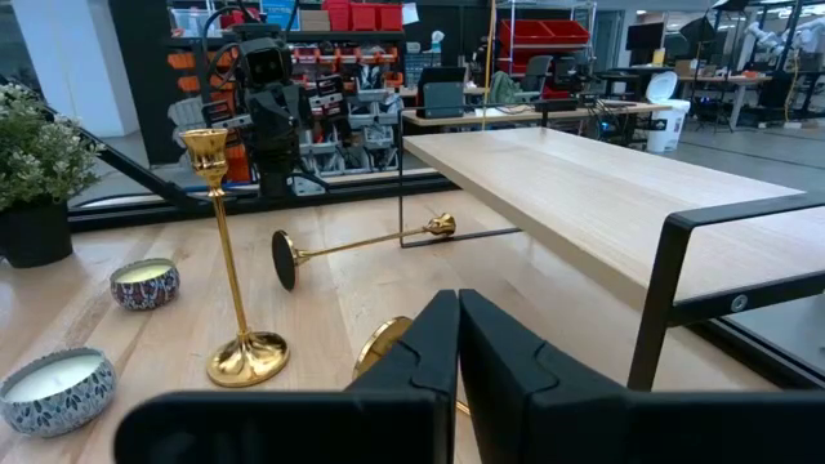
> Fingertips: closer than 80 cm to the white candle at (65,373)?
Yes.
